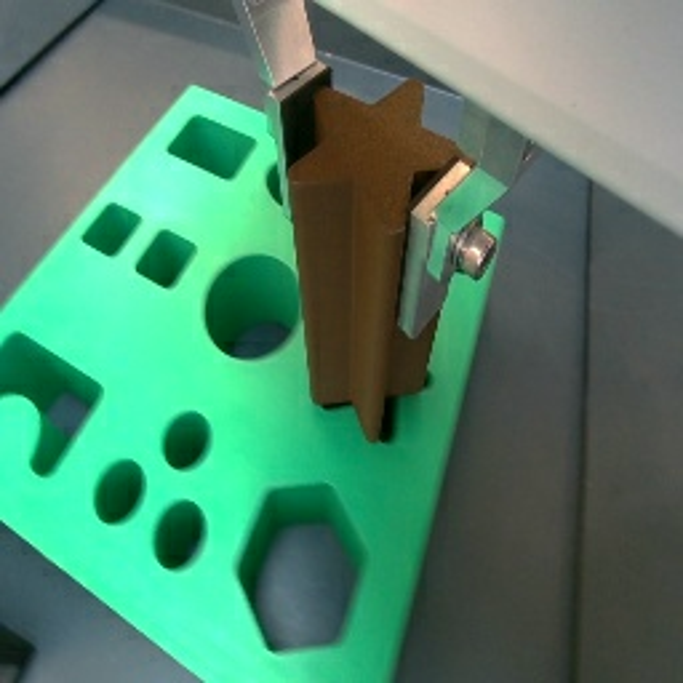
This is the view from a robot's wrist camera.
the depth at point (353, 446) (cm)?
18.9cm.
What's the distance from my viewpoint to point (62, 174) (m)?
0.331m.
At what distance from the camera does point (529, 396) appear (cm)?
25.7cm.
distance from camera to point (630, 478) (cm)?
21.1cm.
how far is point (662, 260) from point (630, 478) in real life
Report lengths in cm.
11.0cm.
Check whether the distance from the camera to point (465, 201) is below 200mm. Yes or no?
Yes.
